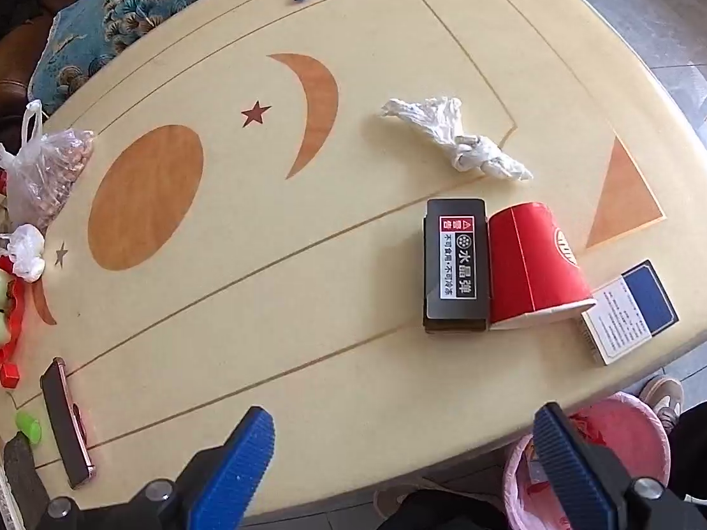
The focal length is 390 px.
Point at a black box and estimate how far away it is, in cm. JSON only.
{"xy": [458, 283], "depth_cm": 30.2}
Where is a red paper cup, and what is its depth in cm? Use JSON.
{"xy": [539, 283], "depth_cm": 26.4}
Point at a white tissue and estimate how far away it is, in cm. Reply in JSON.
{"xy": [437, 116], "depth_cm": 32.8}
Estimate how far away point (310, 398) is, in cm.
32.9
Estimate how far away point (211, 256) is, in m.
0.362
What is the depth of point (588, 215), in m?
0.326
